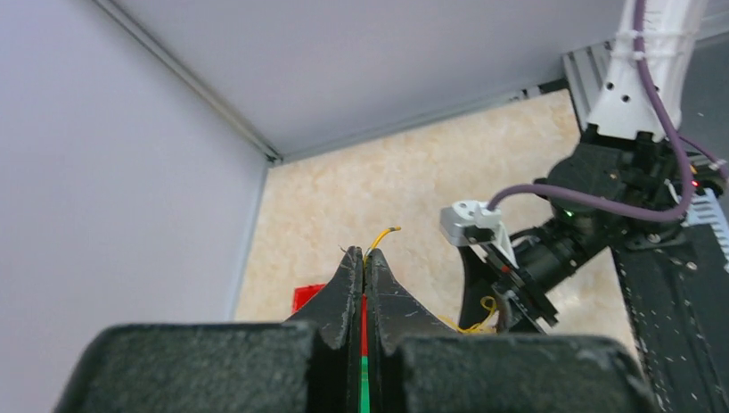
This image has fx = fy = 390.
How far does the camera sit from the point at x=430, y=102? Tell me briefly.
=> Depth: 86.3 cm.
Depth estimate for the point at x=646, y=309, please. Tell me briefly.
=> It's about 49.4 cm away.
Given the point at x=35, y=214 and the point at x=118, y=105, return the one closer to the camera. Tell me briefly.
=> The point at x=35, y=214, by the look of it.
